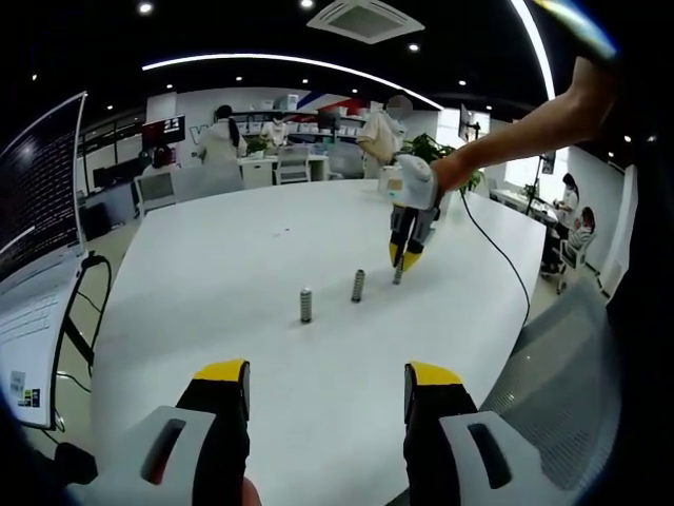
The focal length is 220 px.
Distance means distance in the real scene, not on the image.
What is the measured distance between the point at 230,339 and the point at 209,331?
0.04m

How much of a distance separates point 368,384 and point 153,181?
7.913 ft

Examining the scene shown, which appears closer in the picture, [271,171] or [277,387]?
[277,387]

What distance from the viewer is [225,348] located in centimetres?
26.3

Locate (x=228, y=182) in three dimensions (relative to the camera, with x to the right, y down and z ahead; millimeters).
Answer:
(-640, -495, 1206)

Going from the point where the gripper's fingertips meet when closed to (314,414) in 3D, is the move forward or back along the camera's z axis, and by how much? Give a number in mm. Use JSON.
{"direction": "forward", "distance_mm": 84}

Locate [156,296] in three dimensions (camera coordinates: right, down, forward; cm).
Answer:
(-33.7, 6.4, 32.8)

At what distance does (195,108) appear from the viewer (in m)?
3.60

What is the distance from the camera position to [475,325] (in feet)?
1.05

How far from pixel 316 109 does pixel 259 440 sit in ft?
20.92

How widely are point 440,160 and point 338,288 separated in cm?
28.4

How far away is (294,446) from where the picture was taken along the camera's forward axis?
6.49 inches

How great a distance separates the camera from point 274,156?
3.14 meters

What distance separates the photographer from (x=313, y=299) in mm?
366

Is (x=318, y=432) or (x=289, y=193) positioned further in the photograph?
(x=289, y=193)

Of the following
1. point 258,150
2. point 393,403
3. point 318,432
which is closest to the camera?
point 318,432

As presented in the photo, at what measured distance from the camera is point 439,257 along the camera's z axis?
1.727ft

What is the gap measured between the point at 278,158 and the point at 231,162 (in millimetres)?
1748

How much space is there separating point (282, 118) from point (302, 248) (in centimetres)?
550.2

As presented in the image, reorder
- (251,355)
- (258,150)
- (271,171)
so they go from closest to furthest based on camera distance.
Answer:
(251,355)
(271,171)
(258,150)

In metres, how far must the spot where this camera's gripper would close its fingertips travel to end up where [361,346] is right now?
0.18

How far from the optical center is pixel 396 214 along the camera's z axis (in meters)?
0.37

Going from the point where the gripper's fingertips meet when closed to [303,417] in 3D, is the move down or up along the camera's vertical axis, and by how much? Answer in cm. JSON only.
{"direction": "down", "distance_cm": 10.6}

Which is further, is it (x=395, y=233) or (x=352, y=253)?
(x=352, y=253)

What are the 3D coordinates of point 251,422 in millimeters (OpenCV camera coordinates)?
(-86, 169, 182)

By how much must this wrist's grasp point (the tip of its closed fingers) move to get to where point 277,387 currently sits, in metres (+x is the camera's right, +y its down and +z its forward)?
(-0.067, 0.086, 0.110)

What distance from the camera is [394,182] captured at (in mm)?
292
